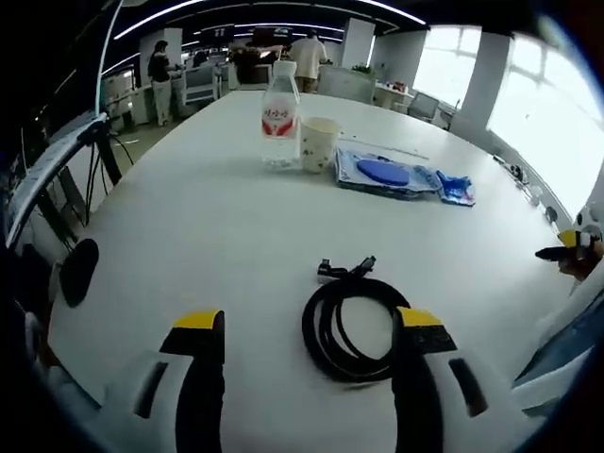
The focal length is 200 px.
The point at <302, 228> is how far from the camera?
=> 0.236 meters
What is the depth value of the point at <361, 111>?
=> 0.708 meters
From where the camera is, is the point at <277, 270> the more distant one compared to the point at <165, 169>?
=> No
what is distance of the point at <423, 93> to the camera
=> 2.170 meters
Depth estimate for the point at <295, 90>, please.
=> 0.234 meters
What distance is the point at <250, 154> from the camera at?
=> 0.346 meters
